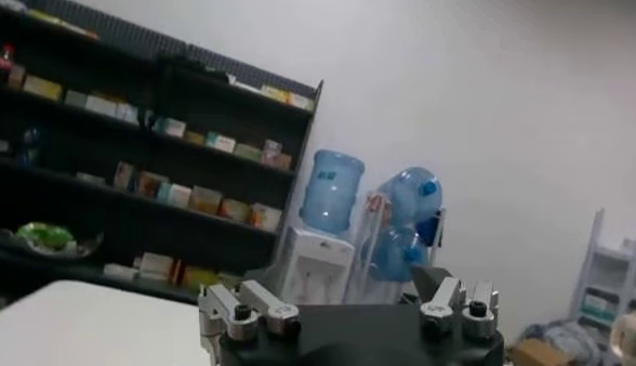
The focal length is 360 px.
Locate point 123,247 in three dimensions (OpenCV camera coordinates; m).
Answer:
(-0.984, 0.327, 1.825)

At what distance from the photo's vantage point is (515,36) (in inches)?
90.83

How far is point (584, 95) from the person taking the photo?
2.401 meters

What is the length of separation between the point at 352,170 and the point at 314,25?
91.3 cm

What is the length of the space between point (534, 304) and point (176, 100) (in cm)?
253.0

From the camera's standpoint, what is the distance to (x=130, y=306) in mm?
568

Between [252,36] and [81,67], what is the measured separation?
867mm

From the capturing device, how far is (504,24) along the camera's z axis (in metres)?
2.295

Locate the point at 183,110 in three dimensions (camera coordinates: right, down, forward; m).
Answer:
(-0.697, -0.372, 1.876)

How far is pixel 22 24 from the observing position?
1.668 m

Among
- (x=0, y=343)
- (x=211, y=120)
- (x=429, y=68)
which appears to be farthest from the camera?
(x=429, y=68)

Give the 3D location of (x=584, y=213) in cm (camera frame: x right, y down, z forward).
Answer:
(184.4, 21.3, 238.5)

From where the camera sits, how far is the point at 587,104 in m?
2.403

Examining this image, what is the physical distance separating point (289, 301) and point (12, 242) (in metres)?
1.203

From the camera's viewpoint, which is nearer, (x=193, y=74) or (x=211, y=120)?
(x=193, y=74)

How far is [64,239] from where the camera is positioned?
1.565m

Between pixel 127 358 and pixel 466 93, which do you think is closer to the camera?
pixel 127 358

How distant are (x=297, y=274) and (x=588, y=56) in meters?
2.482

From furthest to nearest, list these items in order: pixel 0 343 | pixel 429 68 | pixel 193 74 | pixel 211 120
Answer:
pixel 429 68
pixel 211 120
pixel 193 74
pixel 0 343

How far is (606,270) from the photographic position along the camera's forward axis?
2.361 metres

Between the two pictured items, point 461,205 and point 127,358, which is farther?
point 461,205

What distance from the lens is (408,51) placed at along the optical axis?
2168 millimetres

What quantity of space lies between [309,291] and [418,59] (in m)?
1.515
